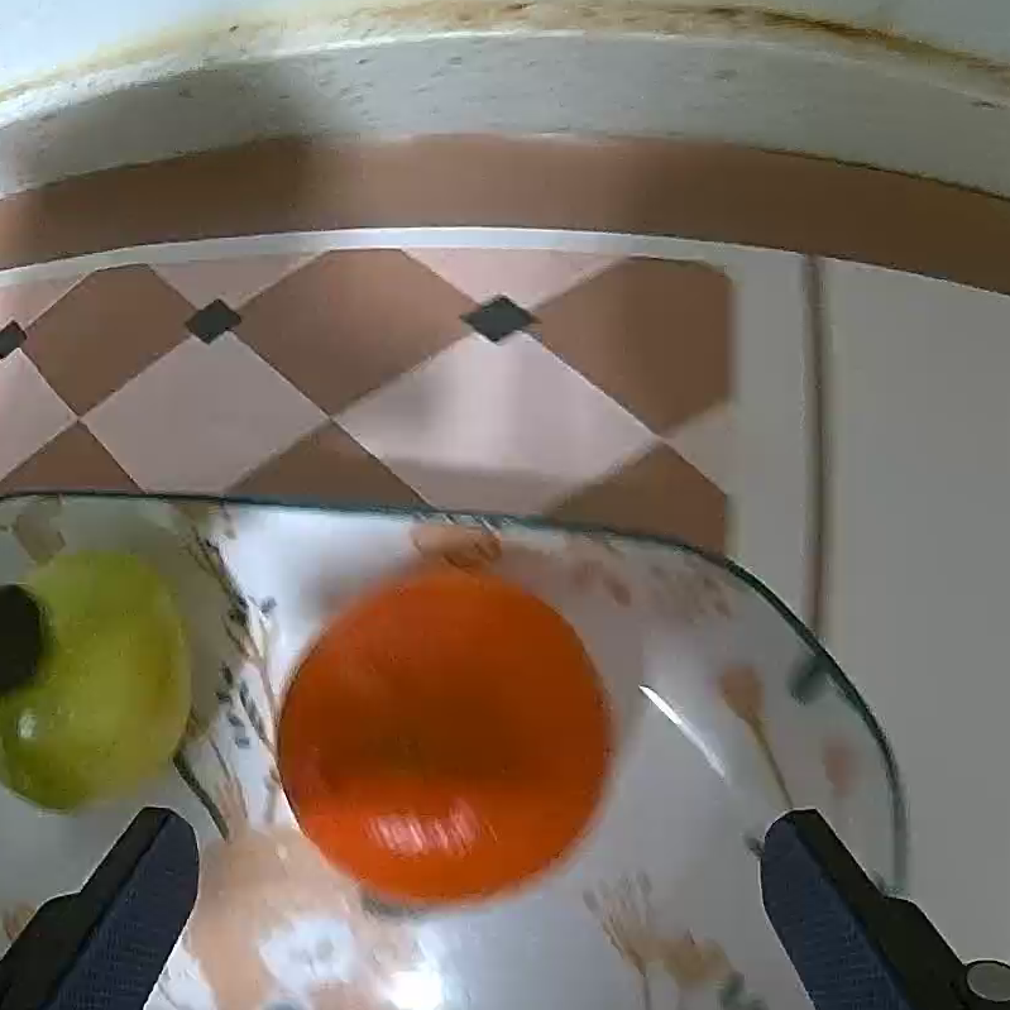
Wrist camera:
If a scanner moves across this frame right to left, which of the green fruit at x=103, y=681 or the orange fruit at x=443, y=735 gets scanned earlier? the orange fruit
To tow the orange fruit at x=443, y=735 over to the green fruit at x=103, y=681, which way should the robot drag it, left or right? left
